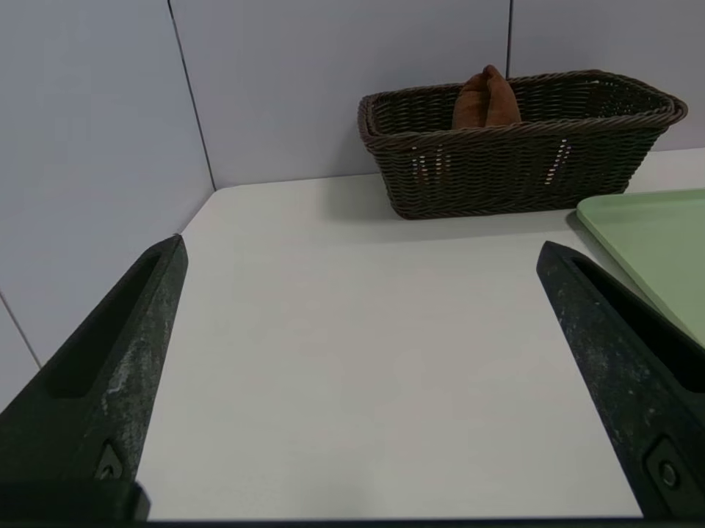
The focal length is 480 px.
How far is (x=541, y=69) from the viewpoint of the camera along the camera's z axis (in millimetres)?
591

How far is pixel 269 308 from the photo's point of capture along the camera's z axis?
0.397 metres

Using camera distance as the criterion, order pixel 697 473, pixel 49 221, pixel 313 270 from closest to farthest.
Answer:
pixel 697 473, pixel 49 221, pixel 313 270

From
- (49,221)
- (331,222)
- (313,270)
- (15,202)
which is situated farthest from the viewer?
(331,222)

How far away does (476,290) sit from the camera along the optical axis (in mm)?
390

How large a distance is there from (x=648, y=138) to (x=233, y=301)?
1.308ft

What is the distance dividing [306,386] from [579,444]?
0.161 meters

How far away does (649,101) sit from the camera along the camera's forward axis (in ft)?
1.583

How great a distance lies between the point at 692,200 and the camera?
0.486m

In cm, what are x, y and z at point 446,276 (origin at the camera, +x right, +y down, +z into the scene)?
(8.0, 1.1, 41.3)

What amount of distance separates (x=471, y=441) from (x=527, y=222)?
28.5 centimetres

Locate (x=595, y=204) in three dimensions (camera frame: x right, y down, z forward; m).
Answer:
(0.240, -0.059, 0.480)

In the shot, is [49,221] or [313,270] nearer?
[49,221]

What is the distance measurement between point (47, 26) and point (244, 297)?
0.861 ft

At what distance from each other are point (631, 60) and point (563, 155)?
233 mm

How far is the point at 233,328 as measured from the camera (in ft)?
1.234

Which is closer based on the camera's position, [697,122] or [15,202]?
[15,202]

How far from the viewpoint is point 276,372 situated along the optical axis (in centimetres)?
32.6

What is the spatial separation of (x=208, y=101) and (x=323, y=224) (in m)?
0.253

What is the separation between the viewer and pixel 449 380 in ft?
1.001

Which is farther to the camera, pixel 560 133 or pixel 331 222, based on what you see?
pixel 331 222

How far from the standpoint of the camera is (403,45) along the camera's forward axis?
22.93 inches

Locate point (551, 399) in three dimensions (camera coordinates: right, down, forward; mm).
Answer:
(117, 80, 283)
